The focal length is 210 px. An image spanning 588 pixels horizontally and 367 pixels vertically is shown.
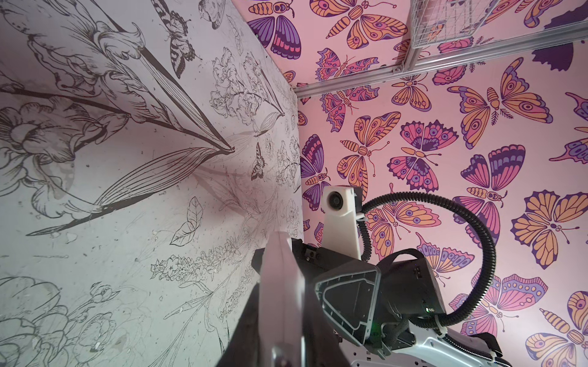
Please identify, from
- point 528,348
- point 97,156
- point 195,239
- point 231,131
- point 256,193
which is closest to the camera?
point 97,156

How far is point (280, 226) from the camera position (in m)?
0.584

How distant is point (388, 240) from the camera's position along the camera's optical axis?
0.747m

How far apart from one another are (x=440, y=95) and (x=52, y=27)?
2.991ft

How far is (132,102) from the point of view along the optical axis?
0.709 feet

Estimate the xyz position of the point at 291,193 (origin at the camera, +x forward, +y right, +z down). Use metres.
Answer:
(0.691, 0.030, 0.044)

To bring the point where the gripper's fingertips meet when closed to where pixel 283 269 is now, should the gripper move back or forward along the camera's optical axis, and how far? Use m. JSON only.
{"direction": "back", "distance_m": 0.023}

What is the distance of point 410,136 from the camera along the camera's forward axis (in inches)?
28.77

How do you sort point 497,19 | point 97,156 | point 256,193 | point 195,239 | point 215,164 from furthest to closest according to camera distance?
point 497,19 → point 256,193 → point 215,164 → point 195,239 → point 97,156

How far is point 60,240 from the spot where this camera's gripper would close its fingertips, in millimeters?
180

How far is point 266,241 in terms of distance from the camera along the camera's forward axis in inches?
19.26

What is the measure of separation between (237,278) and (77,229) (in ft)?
0.845

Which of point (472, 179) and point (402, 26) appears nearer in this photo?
point (402, 26)

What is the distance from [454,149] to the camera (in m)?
0.682

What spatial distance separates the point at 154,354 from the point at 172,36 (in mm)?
353

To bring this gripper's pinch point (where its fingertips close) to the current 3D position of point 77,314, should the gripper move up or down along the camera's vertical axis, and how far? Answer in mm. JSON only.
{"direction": "down", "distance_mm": 51}

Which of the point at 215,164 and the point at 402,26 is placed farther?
the point at 402,26

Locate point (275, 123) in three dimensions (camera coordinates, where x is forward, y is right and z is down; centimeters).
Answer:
(58.7, -2.1, -14.9)

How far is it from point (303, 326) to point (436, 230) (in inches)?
32.23

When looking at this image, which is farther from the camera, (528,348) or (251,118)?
(528,348)

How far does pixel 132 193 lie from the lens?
0.210m

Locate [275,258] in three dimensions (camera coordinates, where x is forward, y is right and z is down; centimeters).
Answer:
(7.8, -0.3, 2.8)

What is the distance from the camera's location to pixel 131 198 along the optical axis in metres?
0.209

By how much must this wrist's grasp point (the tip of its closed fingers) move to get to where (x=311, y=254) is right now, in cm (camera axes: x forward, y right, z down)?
(15.9, 3.6, 3.5)

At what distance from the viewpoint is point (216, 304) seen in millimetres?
315

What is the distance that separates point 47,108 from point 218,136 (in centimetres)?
20.4

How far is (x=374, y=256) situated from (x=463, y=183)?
1.208 feet
